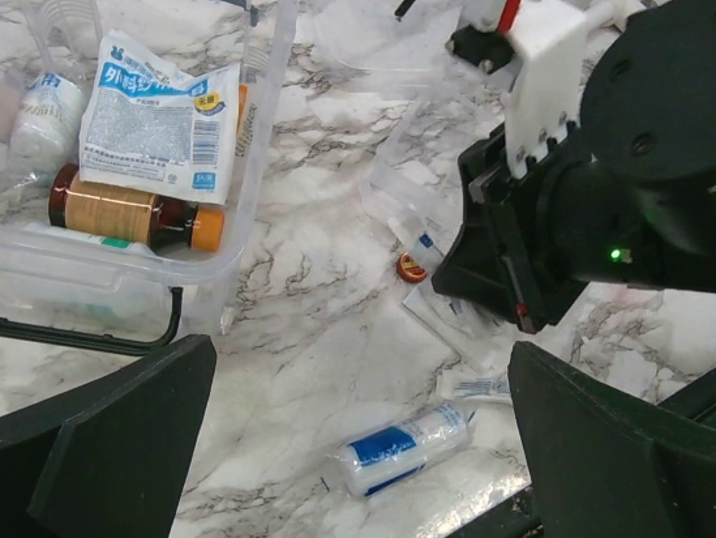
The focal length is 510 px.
camera range to the blue-and-white bandage roll at pixel (394, 448) ... 0.31m
the white bottle at pixel (46, 114) observed depth ... 0.31m
far object the spot at pixel (16, 204) vs the spot at pixel (614, 247) ... the spot at pixel (16, 204)
closest to lens, the spot at pixel (21, 452) or the white-and-blue packet at pixel (159, 116) ... the spot at pixel (21, 452)
distance between the white bottle at pixel (46, 114) and the blue-and-white bandage roll at pixel (394, 448) ... 0.29m
the brown bottle at pixel (133, 213) / the spot at pixel (21, 452) distance ... 0.27m
